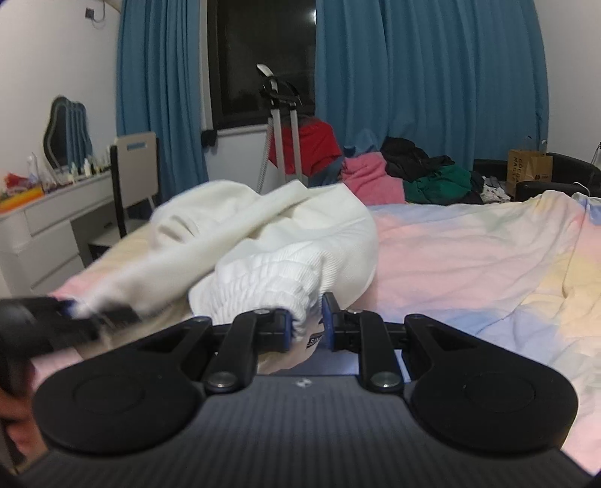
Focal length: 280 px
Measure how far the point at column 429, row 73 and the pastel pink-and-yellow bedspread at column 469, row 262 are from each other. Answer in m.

Best guess: 1.52 metres.

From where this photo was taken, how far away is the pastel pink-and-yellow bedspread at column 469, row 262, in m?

Depth: 0.41 metres.

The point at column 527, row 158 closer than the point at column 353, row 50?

yep

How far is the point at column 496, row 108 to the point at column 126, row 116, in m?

It's about 2.66 metres.

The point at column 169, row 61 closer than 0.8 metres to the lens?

nope

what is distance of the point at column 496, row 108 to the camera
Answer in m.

1.36 metres or so.

